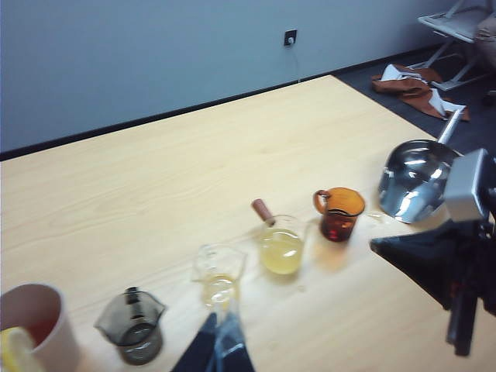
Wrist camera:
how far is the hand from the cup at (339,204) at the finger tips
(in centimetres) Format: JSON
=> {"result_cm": 43.6}
